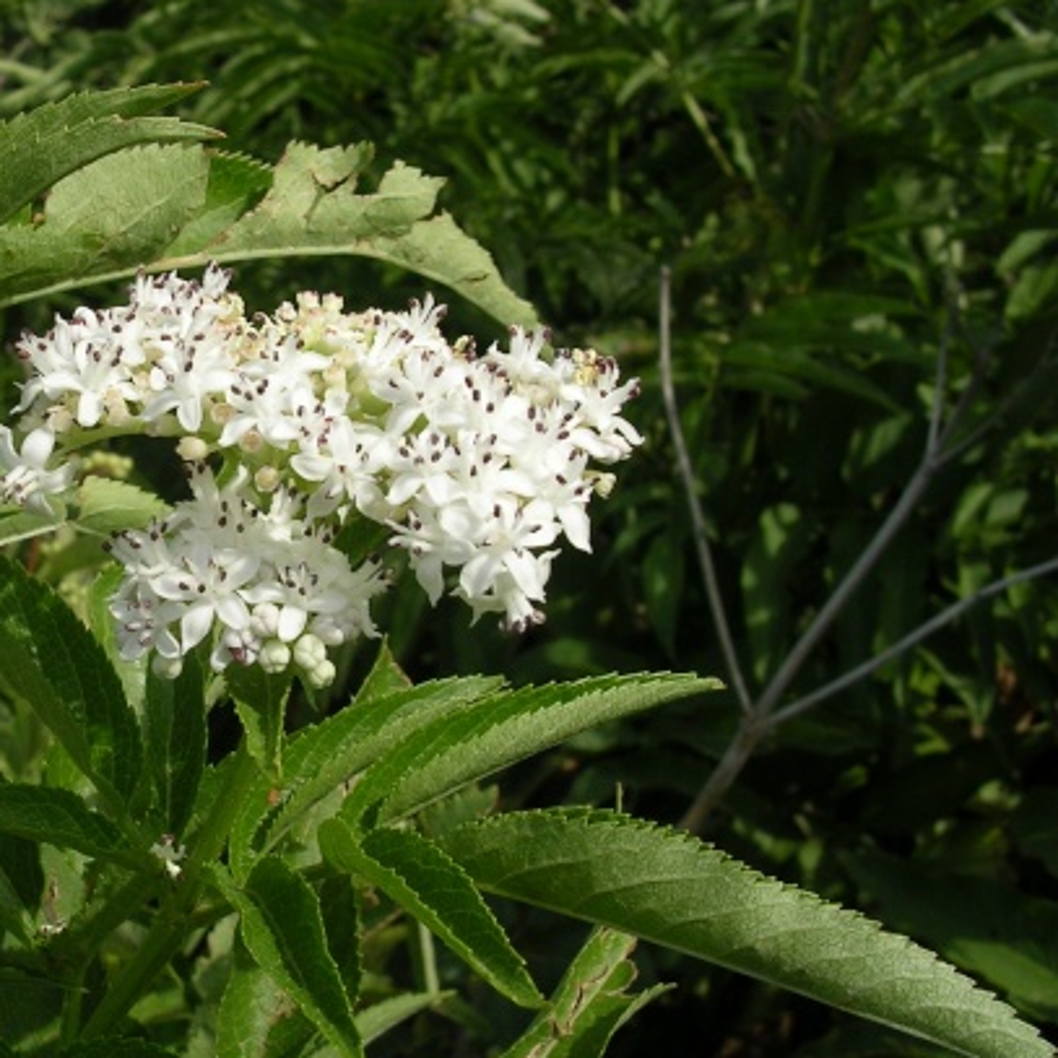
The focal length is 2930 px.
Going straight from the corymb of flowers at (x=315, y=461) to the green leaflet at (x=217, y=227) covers 3.9 cm.
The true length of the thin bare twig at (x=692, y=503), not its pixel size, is 8.5 cm.
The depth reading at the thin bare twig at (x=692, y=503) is 55.6 cm.
